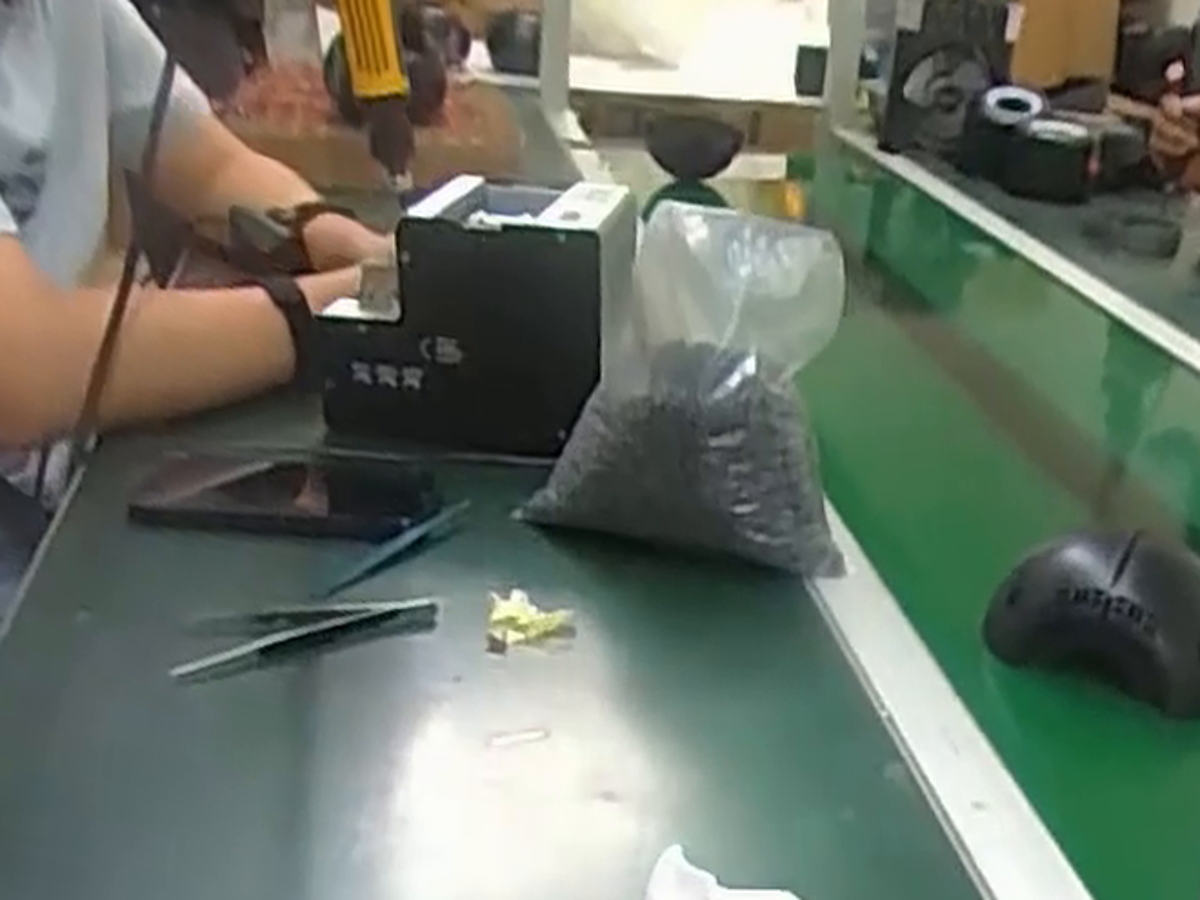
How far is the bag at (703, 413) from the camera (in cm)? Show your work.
Endpoints: (687, 203), (687, 553)
Actual span ≈ 19.3 cm
Span in pixels = 553 − 203 = 350 px
Focal length ≈ 1390 px
Depth = focal length × actual span / span in pixels = 1390 × 19.3 / 350 = 76.6 cm
